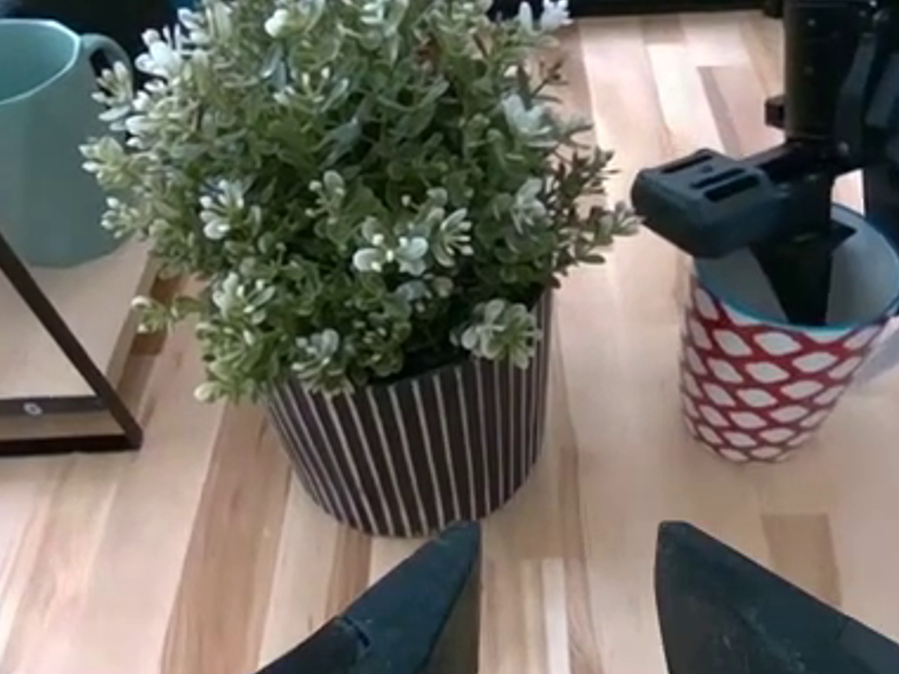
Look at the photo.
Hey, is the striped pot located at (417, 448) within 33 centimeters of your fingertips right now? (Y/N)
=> Y.
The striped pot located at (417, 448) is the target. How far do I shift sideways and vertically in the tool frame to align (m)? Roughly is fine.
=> 0.05 meters to the left; 0.06 meters down.
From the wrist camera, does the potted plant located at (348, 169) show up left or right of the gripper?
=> Left.
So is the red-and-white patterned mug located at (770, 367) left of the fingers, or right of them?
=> Right.
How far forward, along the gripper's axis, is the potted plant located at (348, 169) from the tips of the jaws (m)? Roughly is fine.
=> About 0.13 meters.
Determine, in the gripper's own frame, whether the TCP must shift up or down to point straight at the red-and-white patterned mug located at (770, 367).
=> Down.
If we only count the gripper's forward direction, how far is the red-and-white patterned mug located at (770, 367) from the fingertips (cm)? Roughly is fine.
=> About 20 centimeters.
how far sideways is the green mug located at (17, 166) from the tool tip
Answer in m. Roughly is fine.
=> 0.25 meters to the left.
